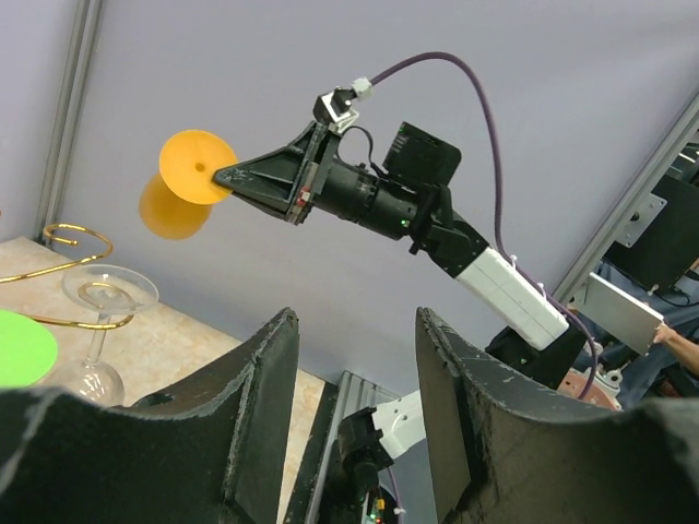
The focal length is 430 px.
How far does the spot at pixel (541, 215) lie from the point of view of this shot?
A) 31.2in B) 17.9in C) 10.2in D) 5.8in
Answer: A) 31.2in
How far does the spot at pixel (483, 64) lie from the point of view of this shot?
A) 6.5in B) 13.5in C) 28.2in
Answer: C) 28.2in
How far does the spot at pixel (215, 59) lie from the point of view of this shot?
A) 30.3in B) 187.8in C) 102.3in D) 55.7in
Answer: A) 30.3in
